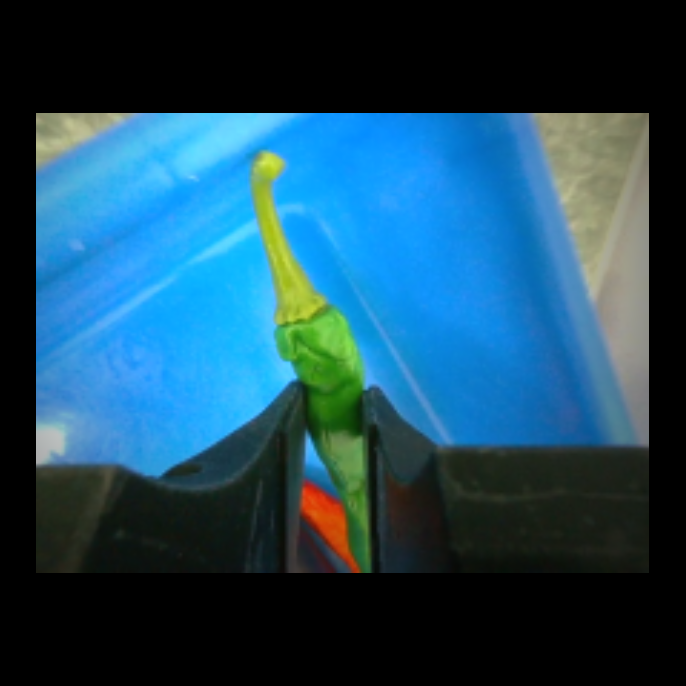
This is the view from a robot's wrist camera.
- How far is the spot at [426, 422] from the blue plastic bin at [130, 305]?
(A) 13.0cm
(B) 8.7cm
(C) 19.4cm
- (C) 19.4cm
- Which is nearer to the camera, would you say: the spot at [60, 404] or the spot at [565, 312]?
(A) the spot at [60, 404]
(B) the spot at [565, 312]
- (B) the spot at [565, 312]
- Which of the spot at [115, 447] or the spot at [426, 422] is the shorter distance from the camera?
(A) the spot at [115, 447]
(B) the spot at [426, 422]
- (A) the spot at [115, 447]
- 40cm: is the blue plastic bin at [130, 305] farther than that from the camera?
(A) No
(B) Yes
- (A) No
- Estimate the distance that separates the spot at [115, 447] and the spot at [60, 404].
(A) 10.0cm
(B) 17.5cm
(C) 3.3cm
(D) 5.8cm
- (C) 3.3cm
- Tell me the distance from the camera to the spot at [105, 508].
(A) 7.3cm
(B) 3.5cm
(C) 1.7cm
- (B) 3.5cm
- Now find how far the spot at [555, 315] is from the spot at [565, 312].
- 0.4cm
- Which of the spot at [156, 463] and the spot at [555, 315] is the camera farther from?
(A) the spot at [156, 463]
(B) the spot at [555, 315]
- (A) the spot at [156, 463]
